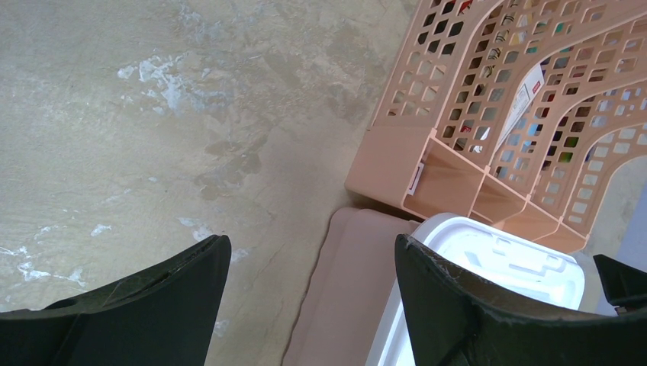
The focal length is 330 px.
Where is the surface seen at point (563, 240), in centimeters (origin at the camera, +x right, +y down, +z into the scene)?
(31.8, 7.4, 43.9)

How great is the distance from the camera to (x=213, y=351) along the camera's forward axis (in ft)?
0.977

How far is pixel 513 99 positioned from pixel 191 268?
12.36 inches

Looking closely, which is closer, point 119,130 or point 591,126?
point 119,130

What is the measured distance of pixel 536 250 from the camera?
0.817 ft

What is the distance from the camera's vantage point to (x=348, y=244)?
286mm

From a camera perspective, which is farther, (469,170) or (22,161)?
(469,170)

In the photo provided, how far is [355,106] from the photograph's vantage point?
1.068 ft

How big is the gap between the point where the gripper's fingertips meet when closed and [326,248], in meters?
0.176

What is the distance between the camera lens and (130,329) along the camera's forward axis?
0.240 ft

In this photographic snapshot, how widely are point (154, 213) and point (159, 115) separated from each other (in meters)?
0.076

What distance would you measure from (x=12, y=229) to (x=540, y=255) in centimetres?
37.9

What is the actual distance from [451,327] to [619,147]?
0.499m

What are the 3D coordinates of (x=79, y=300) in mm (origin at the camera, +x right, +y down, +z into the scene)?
(-58, 27, 76)

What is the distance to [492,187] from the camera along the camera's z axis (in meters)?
0.339

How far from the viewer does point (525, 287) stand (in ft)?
0.839

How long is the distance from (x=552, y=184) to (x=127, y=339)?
1.525 ft

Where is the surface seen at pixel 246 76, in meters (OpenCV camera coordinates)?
(-0.068, -0.091, 0.271)

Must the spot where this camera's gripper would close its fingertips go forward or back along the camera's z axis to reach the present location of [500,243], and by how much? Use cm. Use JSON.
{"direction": "forward", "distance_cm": 7.4}

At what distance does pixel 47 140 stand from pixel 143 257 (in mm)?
104

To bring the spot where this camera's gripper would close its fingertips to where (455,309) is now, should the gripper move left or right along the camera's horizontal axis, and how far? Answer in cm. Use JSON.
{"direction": "right", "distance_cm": 3.9}

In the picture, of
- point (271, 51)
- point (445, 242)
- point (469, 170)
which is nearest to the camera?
point (445, 242)

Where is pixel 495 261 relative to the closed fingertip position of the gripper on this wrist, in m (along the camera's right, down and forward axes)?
(0.121, 0.026, 0.072)

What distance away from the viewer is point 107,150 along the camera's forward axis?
23.5 centimetres

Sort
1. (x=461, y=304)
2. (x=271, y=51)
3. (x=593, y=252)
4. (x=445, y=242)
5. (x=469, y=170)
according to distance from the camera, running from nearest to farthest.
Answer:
(x=461, y=304) < (x=445, y=242) < (x=271, y=51) < (x=469, y=170) < (x=593, y=252)

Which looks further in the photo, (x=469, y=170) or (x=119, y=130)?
(x=469, y=170)

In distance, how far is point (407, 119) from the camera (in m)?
0.294
